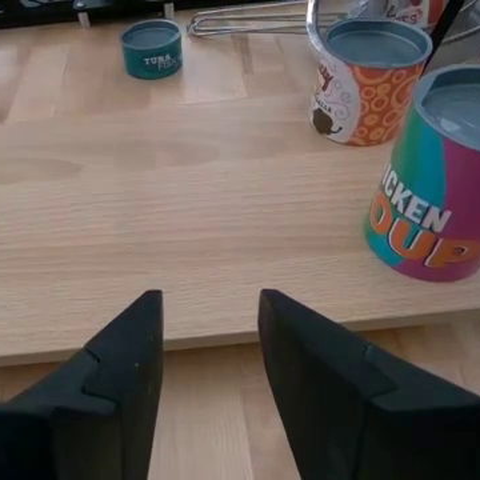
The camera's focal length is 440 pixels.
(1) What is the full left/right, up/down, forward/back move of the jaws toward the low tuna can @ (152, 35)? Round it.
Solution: Measured from the fingertips in the gripper frame, the low tuna can @ (152, 35) lies 4cm left, 10cm up and 41cm forward.
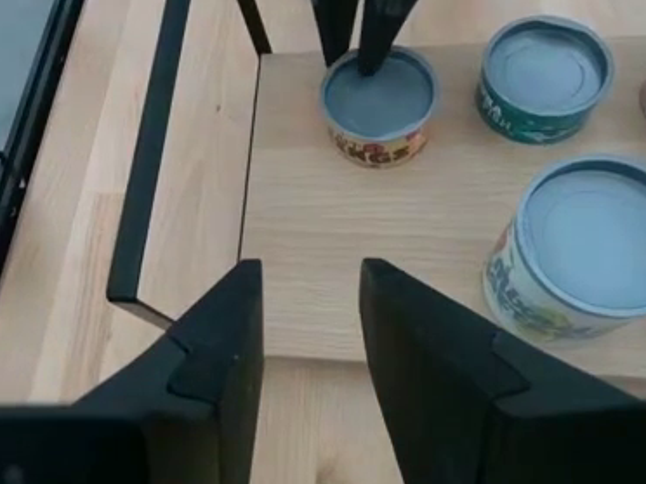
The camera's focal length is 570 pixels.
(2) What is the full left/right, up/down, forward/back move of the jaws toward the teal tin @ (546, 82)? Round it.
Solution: Measured from the fingertips in the gripper frame, the teal tin lies 14cm right, 1cm up and 21cm forward.
